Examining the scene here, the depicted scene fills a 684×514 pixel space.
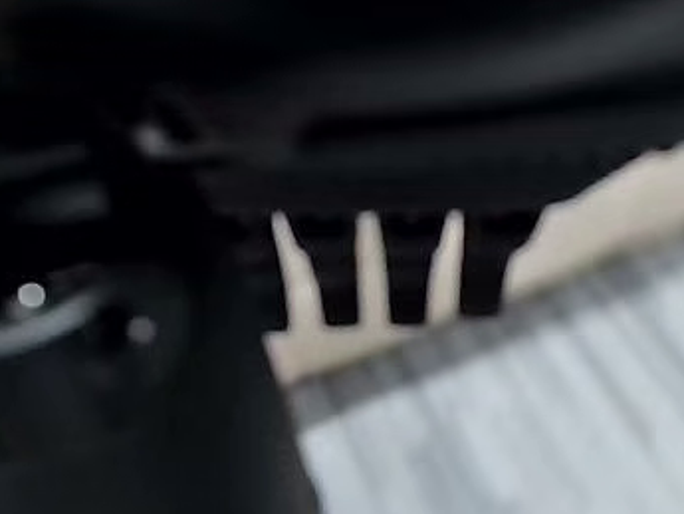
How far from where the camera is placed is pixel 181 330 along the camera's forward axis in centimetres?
6.7

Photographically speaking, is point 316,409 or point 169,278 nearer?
point 169,278

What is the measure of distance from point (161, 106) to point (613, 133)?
47 millimetres

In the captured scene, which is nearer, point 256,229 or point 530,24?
point 530,24

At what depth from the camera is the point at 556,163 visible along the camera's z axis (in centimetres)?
7.1

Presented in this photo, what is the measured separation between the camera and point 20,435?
62 mm

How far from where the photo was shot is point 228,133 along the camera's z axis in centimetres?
6.5

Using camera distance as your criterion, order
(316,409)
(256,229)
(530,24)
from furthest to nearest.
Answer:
(316,409) → (256,229) → (530,24)

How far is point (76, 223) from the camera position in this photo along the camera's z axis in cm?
6.5

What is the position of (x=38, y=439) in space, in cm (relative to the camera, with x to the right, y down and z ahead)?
(-3.1, 1.9, 6.3)

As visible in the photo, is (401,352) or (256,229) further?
(401,352)

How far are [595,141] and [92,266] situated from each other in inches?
2.20

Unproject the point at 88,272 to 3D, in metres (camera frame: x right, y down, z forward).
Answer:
(-0.026, 0.002, 0.065)

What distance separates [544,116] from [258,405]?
48 mm

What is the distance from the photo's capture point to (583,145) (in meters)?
0.067

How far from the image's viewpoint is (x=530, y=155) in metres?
0.069

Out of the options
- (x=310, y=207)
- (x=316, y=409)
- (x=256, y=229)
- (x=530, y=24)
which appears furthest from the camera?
(x=316, y=409)

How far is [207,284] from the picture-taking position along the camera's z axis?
0.071 metres

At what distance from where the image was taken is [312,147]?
0.067 metres

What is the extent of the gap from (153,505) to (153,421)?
0.011m

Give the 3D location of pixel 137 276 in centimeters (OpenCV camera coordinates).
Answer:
(-2.1, 0.2, 6.5)

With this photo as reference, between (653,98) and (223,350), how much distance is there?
0.055 metres

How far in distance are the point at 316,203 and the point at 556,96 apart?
3.1 cm
